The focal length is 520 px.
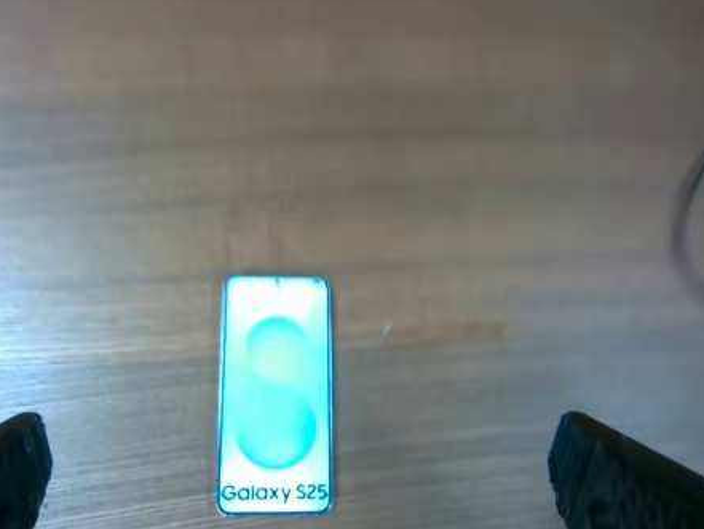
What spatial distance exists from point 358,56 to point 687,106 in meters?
0.287

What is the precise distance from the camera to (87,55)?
36.3 cm

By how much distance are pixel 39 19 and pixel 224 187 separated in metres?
0.192

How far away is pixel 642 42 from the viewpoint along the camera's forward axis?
0.473m

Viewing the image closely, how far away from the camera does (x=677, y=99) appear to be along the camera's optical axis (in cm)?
46.4

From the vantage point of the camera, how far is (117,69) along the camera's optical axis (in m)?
0.365

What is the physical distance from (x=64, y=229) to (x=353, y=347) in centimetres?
20.9

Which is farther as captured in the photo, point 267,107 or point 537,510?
point 267,107

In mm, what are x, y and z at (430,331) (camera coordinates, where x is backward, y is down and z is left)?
(-364, 46, -53)

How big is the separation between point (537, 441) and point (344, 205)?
0.208 m

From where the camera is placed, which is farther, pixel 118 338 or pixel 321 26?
pixel 321 26

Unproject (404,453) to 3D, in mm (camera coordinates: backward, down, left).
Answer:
(-340, 122, -33)

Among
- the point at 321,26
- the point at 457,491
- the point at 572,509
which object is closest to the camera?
the point at 572,509

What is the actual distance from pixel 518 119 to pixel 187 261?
282 mm

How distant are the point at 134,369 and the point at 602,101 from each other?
0.421m

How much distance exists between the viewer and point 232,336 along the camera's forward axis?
0.329 m

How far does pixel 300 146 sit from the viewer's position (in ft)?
1.246

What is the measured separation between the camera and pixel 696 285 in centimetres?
41.9

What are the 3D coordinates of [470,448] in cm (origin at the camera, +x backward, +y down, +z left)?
(-35.0, 12.1, -7.7)

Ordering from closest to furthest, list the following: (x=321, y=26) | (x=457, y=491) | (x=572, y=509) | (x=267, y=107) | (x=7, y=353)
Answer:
(x=572, y=509), (x=7, y=353), (x=457, y=491), (x=267, y=107), (x=321, y=26)

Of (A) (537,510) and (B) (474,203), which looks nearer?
(A) (537,510)

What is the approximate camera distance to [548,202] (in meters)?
0.411

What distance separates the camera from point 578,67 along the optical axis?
0.452 metres
